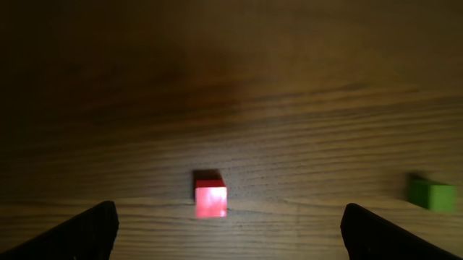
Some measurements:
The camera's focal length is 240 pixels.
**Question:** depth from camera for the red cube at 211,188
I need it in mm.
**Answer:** 202 mm

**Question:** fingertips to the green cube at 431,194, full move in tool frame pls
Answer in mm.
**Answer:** 204 mm to the right, 88 mm down, 116 mm forward

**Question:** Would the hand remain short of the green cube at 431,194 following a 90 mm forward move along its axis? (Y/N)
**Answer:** Y

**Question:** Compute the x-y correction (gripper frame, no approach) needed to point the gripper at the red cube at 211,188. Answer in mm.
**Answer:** 16 mm to the left, 60 mm down

